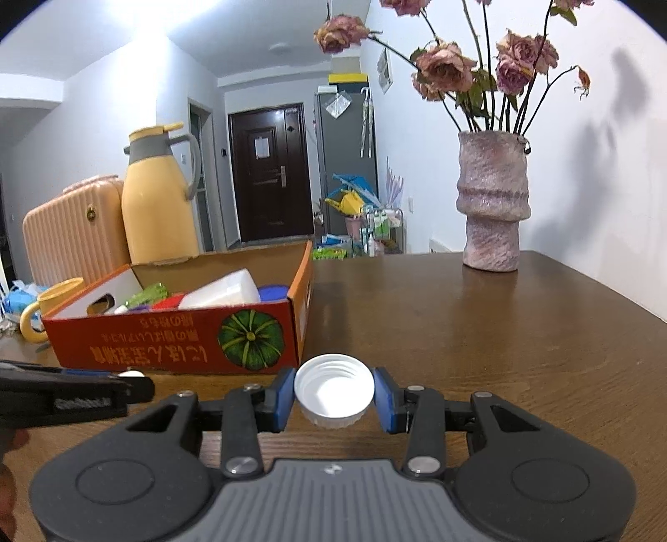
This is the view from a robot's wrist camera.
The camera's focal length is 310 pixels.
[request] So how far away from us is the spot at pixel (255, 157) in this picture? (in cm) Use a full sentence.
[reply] The spot at pixel (255, 157) has a depth from the camera of 417.6 centimetres.
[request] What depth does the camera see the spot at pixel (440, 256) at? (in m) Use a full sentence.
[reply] The estimated depth of the spot at pixel (440, 256) from the camera is 0.591 metres.
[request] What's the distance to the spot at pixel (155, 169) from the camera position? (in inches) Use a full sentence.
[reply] Seen from the camera, the spot at pixel (155, 169) lies at a depth of 17.4 inches.
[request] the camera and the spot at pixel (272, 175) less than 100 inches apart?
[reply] No.
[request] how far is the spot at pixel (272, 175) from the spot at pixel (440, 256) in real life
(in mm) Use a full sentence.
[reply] The spot at pixel (440, 256) and the spot at pixel (272, 175) are 4228 millimetres apart.
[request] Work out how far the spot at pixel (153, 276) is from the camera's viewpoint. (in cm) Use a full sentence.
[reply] From the lens, the spot at pixel (153, 276) is about 46.3 centimetres away.
